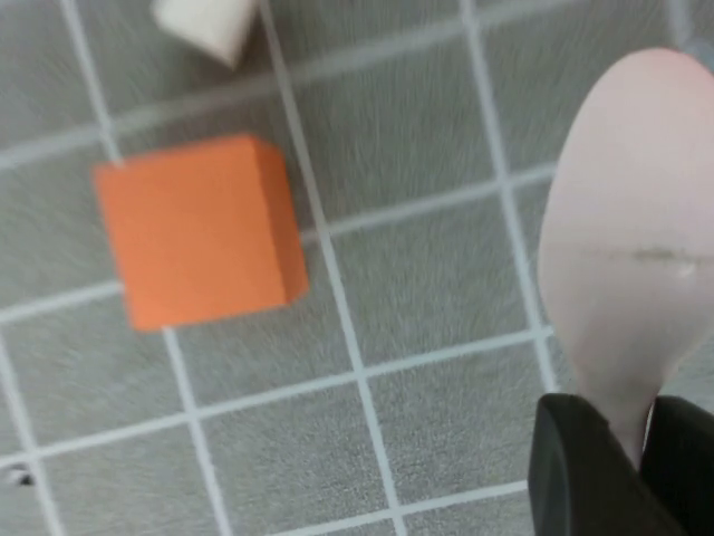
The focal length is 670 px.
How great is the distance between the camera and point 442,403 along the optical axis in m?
0.196

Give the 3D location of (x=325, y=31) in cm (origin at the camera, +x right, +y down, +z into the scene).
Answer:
(-0.8, -6.8, 18.7)

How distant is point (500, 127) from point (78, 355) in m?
0.140

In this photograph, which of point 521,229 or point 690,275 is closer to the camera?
point 690,275

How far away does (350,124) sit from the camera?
0.621 ft

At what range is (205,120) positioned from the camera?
193 mm

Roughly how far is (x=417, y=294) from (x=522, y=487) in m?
0.064

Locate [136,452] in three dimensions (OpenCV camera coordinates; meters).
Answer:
(-0.065, 0.053, 0.204)

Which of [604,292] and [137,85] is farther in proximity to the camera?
[137,85]

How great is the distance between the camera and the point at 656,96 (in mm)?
110

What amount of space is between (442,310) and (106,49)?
0.121 m

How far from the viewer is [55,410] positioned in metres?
0.205

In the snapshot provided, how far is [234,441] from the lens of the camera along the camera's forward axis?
20.2cm

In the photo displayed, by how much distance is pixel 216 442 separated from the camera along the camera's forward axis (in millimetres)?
202

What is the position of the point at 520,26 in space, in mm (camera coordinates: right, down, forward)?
(45, -68, 183)

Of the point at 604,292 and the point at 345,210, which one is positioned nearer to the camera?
the point at 604,292

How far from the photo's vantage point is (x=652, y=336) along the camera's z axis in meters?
0.114

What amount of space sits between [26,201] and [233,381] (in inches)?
3.17

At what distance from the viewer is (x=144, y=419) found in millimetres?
203

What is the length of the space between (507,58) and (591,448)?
12.5 centimetres
